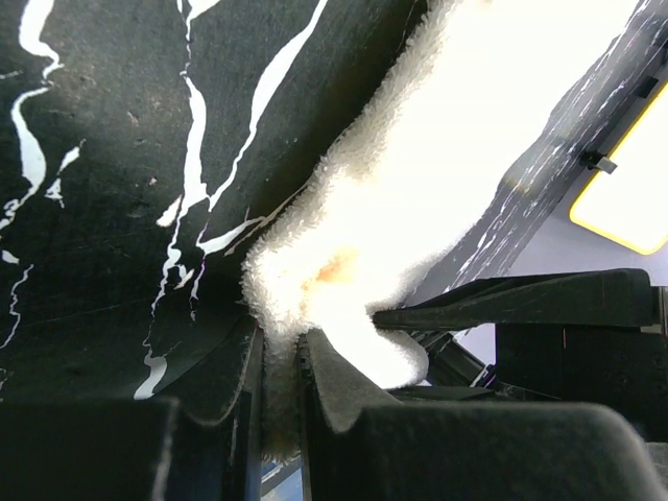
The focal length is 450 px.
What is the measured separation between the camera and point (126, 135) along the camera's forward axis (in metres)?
0.07

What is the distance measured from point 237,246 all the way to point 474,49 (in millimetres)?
80

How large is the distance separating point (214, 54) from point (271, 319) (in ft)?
0.23

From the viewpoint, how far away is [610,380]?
20.1 cm

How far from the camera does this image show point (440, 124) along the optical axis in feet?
0.41

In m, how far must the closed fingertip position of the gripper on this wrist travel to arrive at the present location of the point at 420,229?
0.06

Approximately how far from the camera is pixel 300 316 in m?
0.13

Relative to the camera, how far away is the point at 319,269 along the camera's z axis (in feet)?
0.43

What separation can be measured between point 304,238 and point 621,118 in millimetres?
590

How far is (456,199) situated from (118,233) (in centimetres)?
11.7

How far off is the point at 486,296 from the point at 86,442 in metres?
0.22

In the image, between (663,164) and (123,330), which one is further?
(663,164)

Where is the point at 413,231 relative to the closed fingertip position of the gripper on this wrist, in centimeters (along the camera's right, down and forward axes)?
(4.4, -2.7, 0.7)

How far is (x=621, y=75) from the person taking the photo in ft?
1.46

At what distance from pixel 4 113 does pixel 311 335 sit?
3.12 inches

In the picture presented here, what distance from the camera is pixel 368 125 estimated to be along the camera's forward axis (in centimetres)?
12.1

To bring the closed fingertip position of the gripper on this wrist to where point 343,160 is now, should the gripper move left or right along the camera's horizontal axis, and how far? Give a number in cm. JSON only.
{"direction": "right", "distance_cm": 2.0}

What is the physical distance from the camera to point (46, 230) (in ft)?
0.24

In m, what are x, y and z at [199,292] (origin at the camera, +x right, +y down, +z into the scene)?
(-0.037, 0.012, 0.120)

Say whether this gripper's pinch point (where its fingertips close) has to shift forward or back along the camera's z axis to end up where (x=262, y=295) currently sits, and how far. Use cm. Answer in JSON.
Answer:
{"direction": "back", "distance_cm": 2.4}

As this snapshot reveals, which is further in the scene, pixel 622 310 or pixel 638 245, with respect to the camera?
pixel 638 245

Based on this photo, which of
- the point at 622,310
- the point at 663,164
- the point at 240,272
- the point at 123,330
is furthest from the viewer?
the point at 663,164

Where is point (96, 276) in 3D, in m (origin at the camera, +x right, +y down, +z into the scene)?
(-0.049, 0.005, 0.088)

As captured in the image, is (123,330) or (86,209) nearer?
(86,209)

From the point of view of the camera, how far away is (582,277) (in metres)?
0.20

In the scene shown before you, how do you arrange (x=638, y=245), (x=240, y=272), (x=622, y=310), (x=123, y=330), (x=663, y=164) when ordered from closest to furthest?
1. (x=123, y=330)
2. (x=240, y=272)
3. (x=622, y=310)
4. (x=663, y=164)
5. (x=638, y=245)

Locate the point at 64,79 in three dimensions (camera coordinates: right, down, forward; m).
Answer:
(-0.039, -0.025, 0.061)
